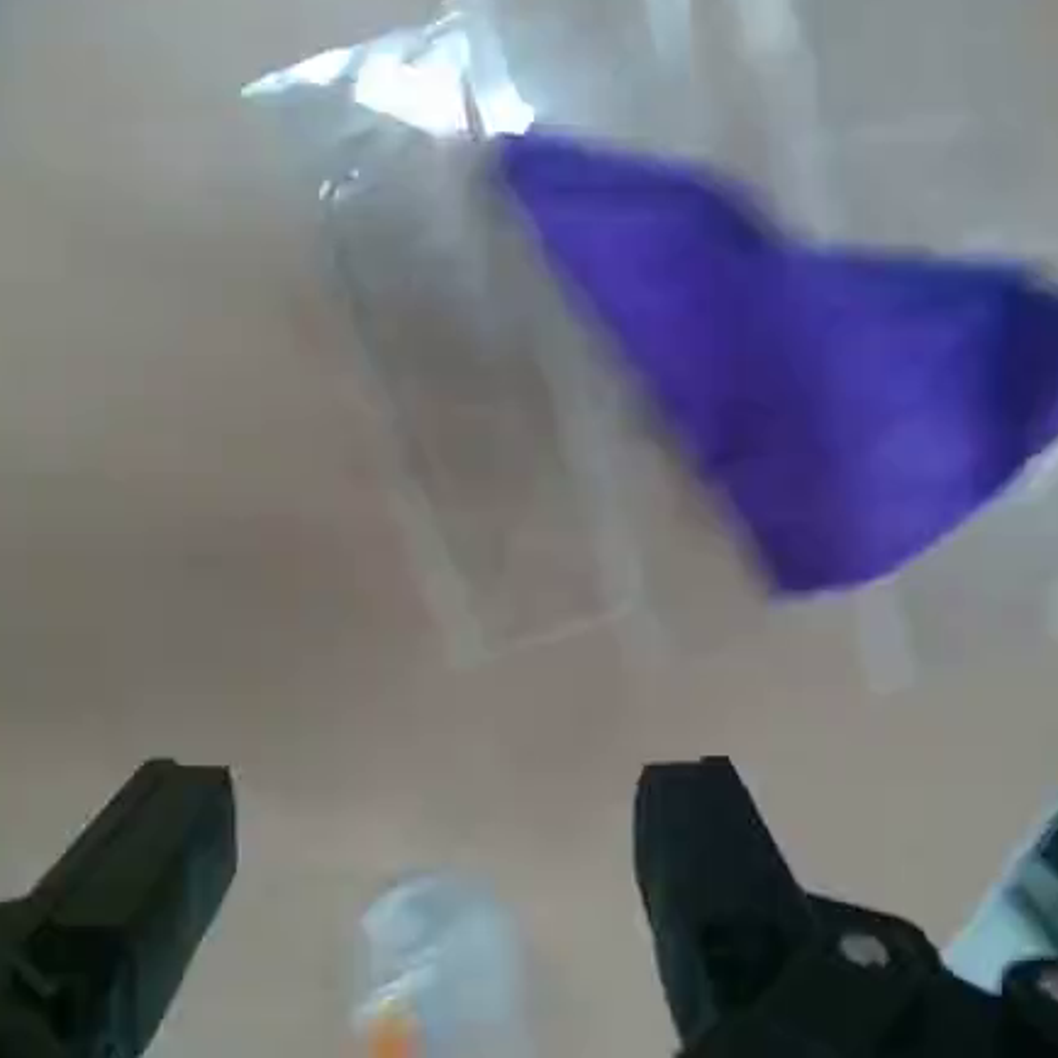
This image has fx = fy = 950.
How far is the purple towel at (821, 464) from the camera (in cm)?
35.7
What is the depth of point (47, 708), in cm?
49.3
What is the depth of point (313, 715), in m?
0.510
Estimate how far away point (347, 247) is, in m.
0.436
